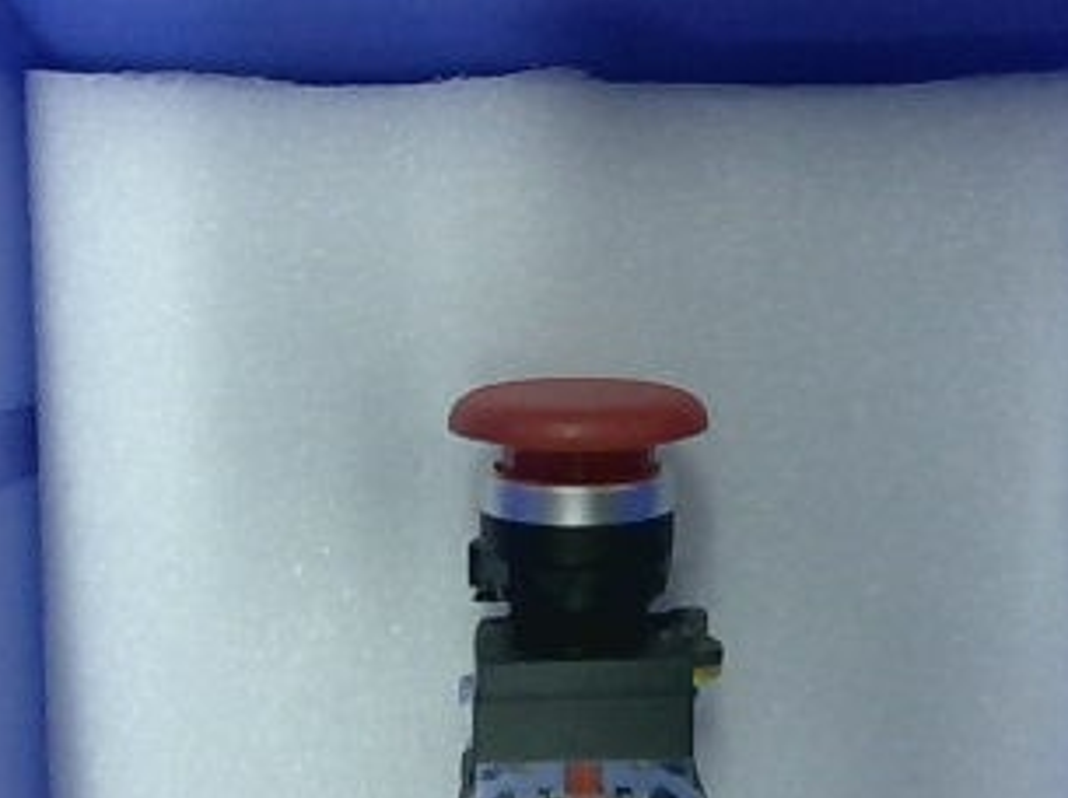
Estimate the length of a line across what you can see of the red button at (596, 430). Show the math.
True size ≈ 3.6 cm
Opposite edges: (453, 430), (702, 430)
Size in pixels = 702 − 453 = 249 px
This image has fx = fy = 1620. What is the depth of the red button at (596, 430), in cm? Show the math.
Distance from the camera = focal length × true size / size in pixels = 1620 × 3.6 / 249 = 23.4 cm
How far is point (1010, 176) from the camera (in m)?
0.257
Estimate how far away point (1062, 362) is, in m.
0.260
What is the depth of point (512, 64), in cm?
25.8
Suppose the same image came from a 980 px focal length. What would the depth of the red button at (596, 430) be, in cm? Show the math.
Distance from the camera = focal length × true size / size in pixels = 980 × 3.6 / 249 = 14.2 cm
